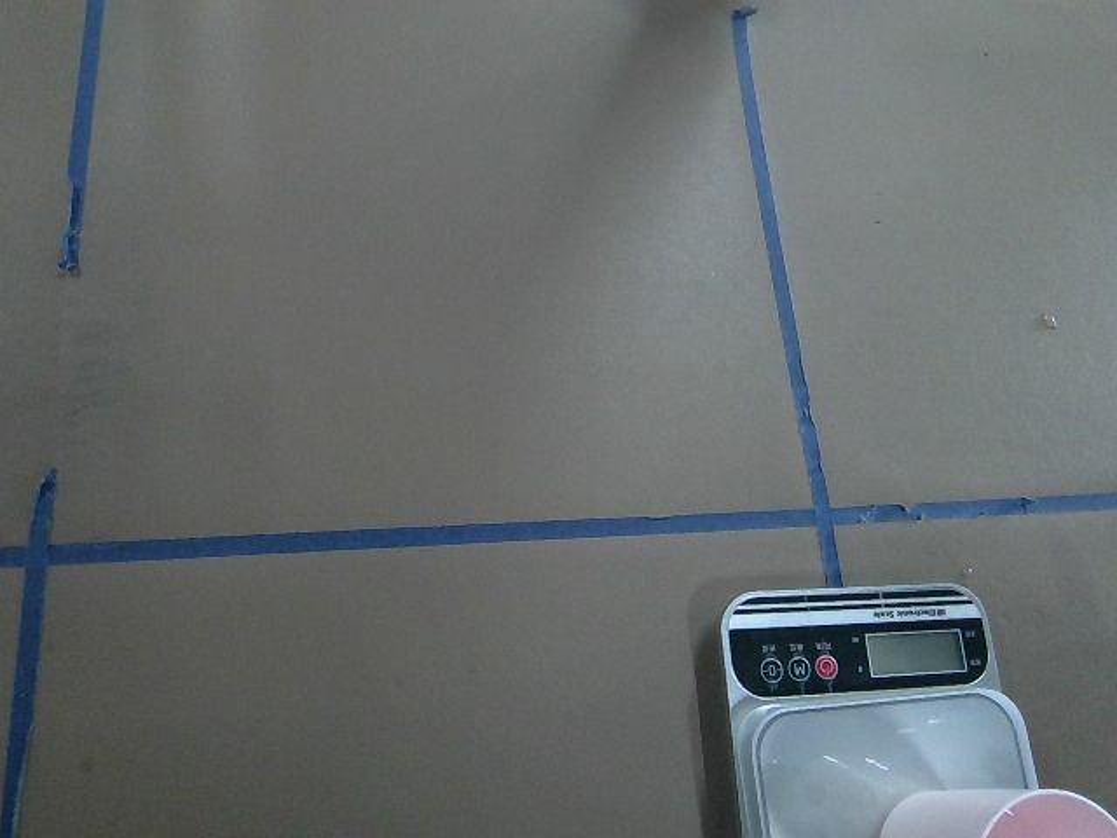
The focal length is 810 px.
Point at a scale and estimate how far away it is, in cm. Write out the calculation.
Location: (866, 699)
Opposite edges: (730, 723), (1004, 696)
Apparent size = √((1004 − 730)² + (723 − 696)²) = 275 px
Actual size ≈ 14.0 cm
Depth = focal length × actual size / apparent size = 810 × 14.0 / 275 = 41.2 cm
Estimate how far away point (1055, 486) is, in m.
0.483
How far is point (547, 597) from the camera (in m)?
0.417
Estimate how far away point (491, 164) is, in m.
0.484
